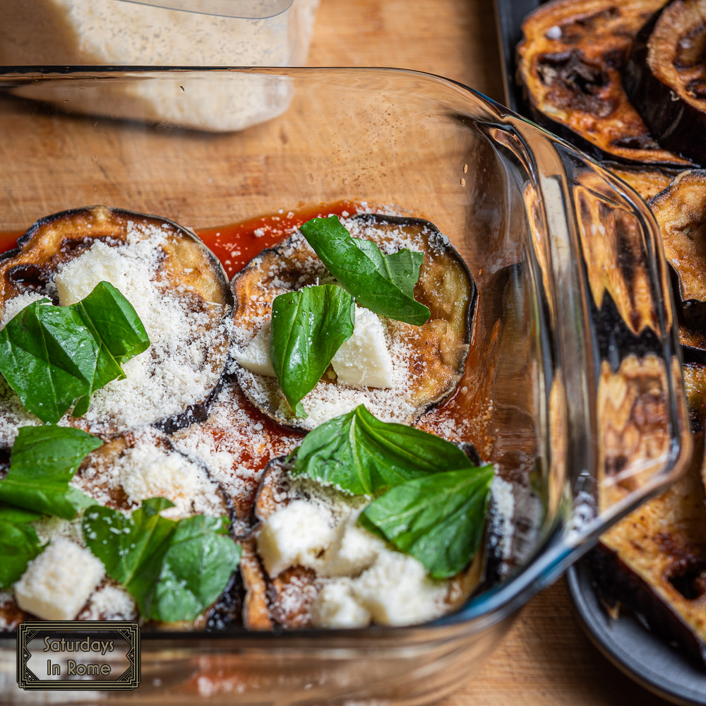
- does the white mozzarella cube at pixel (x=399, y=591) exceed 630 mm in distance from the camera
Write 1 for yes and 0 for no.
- 0
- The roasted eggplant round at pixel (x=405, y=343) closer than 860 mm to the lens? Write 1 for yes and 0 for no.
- 1
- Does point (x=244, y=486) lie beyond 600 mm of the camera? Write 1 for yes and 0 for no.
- 0
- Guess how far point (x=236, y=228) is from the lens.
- 441 mm
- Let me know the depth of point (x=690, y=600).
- 343 mm
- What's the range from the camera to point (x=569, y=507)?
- 322 mm
